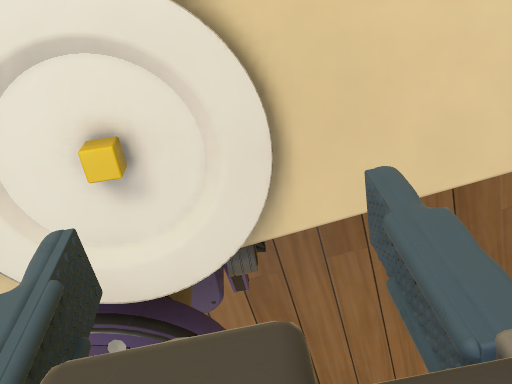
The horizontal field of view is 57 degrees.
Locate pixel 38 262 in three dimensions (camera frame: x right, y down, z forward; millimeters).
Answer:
(-63, 20, 135)

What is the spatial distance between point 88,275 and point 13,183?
0.247m

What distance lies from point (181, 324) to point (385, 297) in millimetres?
1096

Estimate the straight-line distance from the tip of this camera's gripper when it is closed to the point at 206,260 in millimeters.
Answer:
240

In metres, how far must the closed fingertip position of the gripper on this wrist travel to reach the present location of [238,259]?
0.791

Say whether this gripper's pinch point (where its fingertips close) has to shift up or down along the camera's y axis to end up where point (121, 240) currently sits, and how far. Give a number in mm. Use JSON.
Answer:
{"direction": "down", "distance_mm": 27}

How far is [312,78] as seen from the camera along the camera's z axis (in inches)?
13.54

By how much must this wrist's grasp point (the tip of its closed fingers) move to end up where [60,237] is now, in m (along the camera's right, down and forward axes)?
(-0.052, 0.000, -0.011)

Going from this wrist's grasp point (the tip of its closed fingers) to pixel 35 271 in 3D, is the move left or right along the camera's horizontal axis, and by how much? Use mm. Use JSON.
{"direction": "left", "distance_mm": 52}

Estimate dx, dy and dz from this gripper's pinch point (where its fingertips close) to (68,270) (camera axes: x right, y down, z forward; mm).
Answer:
(-46, 9, -19)

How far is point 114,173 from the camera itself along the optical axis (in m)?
0.338

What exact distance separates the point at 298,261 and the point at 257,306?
20.3cm

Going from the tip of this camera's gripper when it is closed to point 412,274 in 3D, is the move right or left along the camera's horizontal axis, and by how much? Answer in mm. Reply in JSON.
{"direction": "right", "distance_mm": 46}

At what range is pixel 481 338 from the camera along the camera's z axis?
86mm

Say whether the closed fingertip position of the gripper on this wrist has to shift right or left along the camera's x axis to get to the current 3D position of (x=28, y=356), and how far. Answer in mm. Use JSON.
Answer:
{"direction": "left", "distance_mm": 42}

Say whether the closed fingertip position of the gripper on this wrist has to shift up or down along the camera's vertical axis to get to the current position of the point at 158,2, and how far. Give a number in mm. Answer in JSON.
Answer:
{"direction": "up", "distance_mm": 134}

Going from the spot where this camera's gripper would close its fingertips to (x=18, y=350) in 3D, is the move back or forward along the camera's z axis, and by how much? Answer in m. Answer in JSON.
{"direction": "back", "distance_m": 0.052}

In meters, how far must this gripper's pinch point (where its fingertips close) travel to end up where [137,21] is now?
0.202

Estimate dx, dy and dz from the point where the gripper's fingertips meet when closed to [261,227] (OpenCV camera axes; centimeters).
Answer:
(1.4, 1.6, 24.3)

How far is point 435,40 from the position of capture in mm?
338
